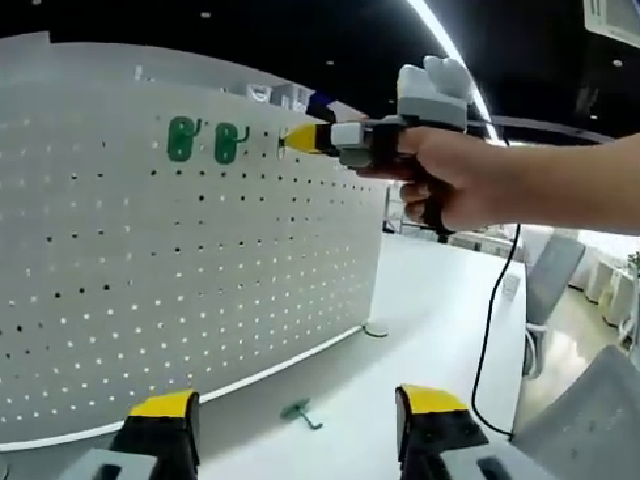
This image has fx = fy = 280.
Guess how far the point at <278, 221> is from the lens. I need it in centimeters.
34.2 centimeters.

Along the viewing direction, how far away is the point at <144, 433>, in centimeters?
5.6 centimeters.

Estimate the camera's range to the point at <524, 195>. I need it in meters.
0.156 meters.

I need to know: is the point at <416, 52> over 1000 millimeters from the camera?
Yes.

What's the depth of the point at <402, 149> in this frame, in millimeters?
222 millimeters.

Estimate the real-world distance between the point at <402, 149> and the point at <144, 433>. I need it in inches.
9.8 inches.

